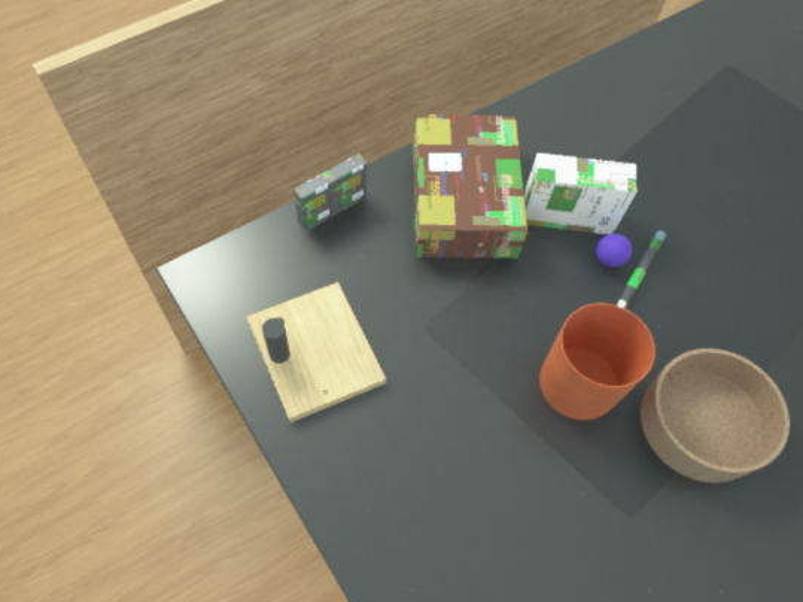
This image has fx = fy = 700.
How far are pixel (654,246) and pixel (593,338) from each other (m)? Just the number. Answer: 0.166
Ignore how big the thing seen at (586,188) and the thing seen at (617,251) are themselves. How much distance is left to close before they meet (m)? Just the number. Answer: 0.017
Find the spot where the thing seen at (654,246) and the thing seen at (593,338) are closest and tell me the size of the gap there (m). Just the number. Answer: 0.048
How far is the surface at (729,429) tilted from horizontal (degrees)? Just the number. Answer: 0
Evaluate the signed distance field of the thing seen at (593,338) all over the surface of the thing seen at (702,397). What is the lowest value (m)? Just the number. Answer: 0.024
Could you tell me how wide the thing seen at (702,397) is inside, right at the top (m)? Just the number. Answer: 0.127
